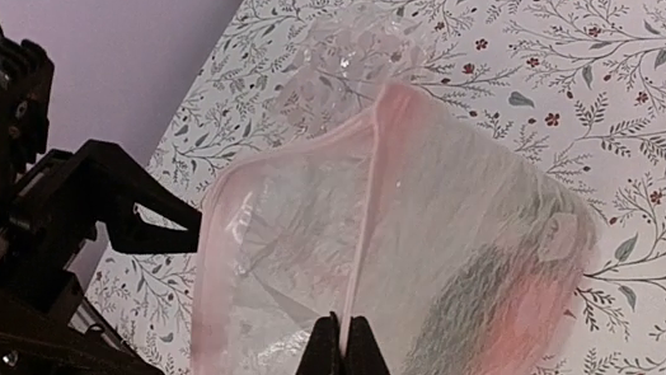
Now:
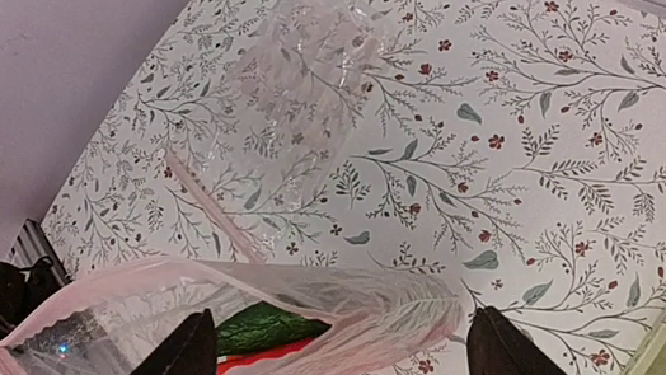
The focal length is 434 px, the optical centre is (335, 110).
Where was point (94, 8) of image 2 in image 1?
[118, 66]
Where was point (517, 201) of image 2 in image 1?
[586, 168]
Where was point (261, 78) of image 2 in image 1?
[305, 108]
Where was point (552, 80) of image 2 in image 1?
[588, 55]
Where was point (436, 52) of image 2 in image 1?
[475, 52]
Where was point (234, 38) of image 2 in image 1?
[268, 77]
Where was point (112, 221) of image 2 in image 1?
[167, 277]
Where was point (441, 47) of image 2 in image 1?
[478, 46]
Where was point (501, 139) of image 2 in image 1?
[556, 116]
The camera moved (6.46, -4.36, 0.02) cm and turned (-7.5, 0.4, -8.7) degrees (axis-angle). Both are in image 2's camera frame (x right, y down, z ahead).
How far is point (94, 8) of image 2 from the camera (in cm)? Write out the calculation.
Same point in image 1: (118, 66)
Lens distortion: too large to triangulate
Estimated depth: about 68.2 cm
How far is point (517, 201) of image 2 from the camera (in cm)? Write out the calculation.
Same point in image 1: (586, 168)
Lens distortion: too large to triangulate
Estimated depth: about 39.5 cm
